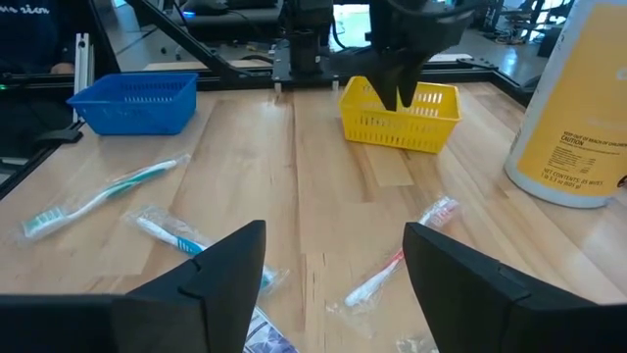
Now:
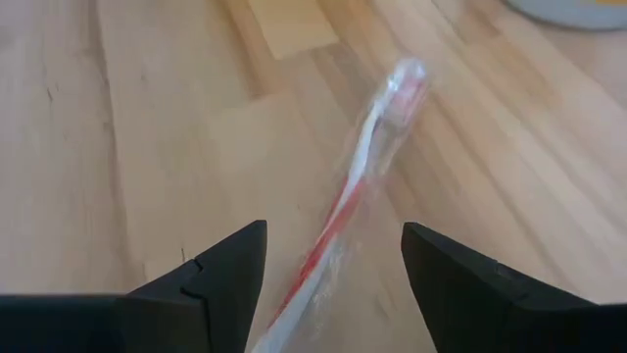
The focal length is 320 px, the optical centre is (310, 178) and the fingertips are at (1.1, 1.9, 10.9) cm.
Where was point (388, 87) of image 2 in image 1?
[435, 207]
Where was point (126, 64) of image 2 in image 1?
[306, 174]
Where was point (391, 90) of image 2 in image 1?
[436, 209]
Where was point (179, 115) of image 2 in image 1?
[329, 201]
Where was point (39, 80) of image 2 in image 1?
[267, 174]
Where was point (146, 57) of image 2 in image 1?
[316, 173]
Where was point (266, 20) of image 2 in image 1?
[377, 169]
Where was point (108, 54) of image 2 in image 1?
[298, 168]
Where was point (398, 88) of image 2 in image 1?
[440, 209]
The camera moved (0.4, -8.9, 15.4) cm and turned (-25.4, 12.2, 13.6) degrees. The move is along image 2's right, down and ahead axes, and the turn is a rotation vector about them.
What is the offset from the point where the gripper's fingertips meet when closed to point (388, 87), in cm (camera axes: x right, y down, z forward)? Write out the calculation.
Match in image 1: (435, 207)
Lens distortion: small
With the camera's turn undone = (435, 207) rotated by (25.4, -12.2, -13.6) degrees = (354, 40)
Shift in y = 40 - 87 = -47 px
Pixels from centre = 40 - 178 = -138 px
Depth = (focal length * move down - pixels from centre * move ahead) / shift = (320 * (-8.9) - (-138) * 15.4) / (-47) = (-2848 - (-2125.2)) / (-47) = -722.8 / (-47) = 15.4 cm
Right of the camera = (x - centre x) * depth / focal length = (388 - 310) * 15.4 / 320 = 3.8 cm
Down from the camera = (y - centre y) * depth / focal length = (87 - 178) * 15.4 / 320 = -4.4 cm
From the fingertips = (right, down, depth) - fingertips = (3.8, -4.4, 15.4) - (1.1, 1.9, 10.9) = (2.7, -6.3, 4.5) cm
Between the fingers? no
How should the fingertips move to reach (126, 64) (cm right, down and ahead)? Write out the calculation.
Match in image 1: (306, 174)
Lens distortion: small
With the camera's turn undone = (306, 174) rotated by (25.4, -12.2, -13.6) degrees = (212, 30)
Shift in x = 212 - 126 = 86 px
Pixels from centre = 212 - 310 = -98 px
Depth = (focal length * move right - pixels from centre * move ahead) / shift = (320 * 0.4 - (-98) * 15.4) / 86 = (128 - (-1509.2)) / 86 = 1637.2 / 86 = 19.0 cm
Right of the camera ~ -11.0 cm
Down from the camera ~ -6.9 cm
From the fingertips = (right, down, depth) - fingertips = (-11.0, -6.9, 19.0) - (1.1, 1.9, 10.9) = (-12.1, -8.8, 8.1) cm
Between the fingers? no
